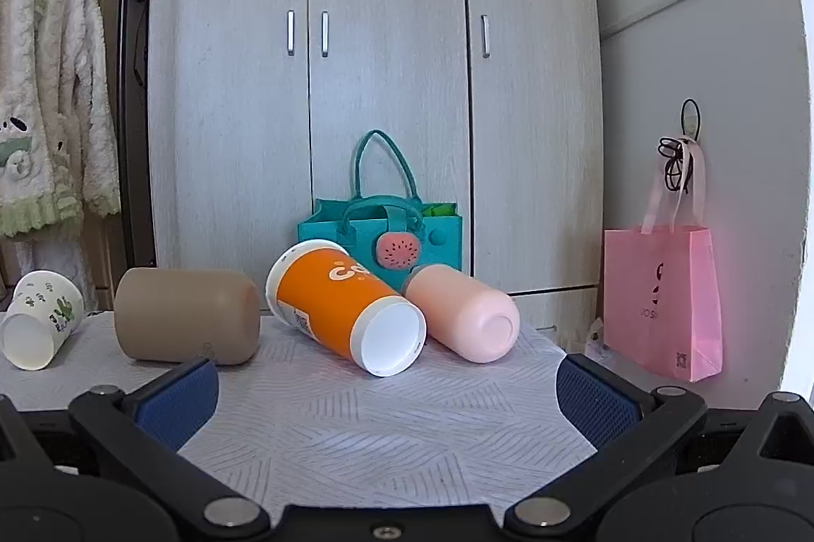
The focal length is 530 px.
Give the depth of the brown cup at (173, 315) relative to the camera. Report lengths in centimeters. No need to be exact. 37
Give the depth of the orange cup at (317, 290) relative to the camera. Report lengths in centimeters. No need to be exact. 41
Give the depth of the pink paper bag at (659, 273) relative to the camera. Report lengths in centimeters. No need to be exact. 87
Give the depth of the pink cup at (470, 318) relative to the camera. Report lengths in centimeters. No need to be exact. 39
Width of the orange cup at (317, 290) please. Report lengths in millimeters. 67
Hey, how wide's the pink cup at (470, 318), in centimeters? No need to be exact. 6
